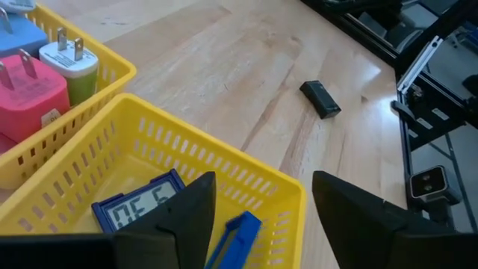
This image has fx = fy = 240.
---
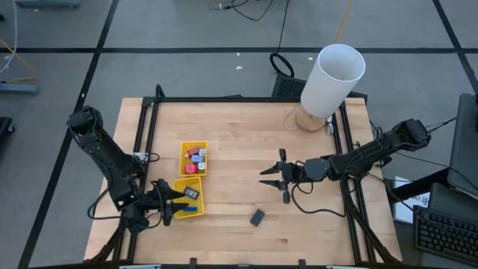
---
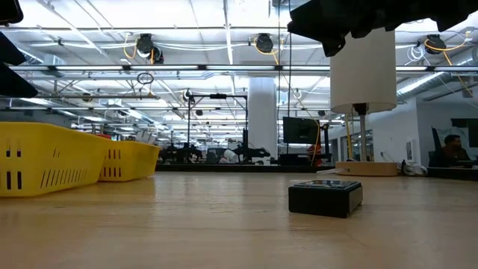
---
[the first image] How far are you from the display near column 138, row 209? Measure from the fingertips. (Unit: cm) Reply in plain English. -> Around 10.8 cm, I'd say.
